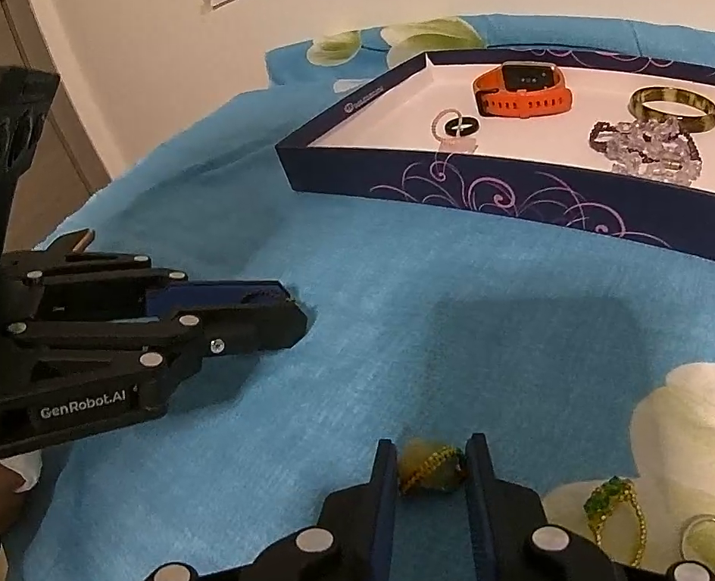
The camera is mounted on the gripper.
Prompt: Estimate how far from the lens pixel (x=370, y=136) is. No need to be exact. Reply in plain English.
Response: In camera coordinates, pixel (x=370, y=136) has a depth of 31 centimeters.

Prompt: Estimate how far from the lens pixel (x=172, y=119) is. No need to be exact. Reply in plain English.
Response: In camera coordinates, pixel (x=172, y=119) has a depth of 90 centimeters.

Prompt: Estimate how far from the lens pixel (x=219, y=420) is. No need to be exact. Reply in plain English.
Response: In camera coordinates, pixel (x=219, y=420) has a depth of 17 centimeters.

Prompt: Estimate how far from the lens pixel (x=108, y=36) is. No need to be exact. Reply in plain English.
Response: In camera coordinates, pixel (x=108, y=36) has a depth of 85 centimeters.

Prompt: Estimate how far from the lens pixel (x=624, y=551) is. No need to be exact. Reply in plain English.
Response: In camera coordinates, pixel (x=624, y=551) has a depth of 9 centimeters.

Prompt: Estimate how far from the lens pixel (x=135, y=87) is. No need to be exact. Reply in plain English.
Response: In camera coordinates, pixel (x=135, y=87) has a depth of 91 centimeters.

